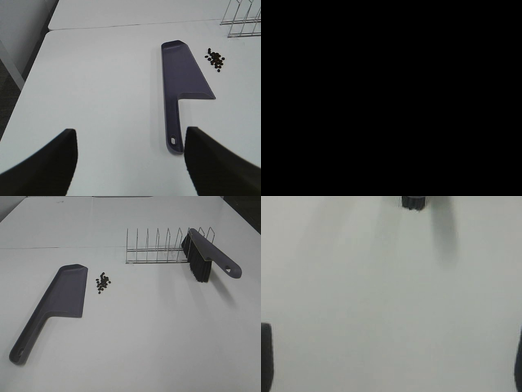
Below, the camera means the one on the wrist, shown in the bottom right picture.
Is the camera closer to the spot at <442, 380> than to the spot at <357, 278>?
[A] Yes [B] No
A
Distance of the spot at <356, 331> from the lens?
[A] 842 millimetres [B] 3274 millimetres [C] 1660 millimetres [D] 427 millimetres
D
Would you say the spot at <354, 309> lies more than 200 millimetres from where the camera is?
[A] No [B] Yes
B
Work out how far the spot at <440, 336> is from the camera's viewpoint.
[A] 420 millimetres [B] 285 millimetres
A
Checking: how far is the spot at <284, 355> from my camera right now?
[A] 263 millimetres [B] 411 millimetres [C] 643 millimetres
B
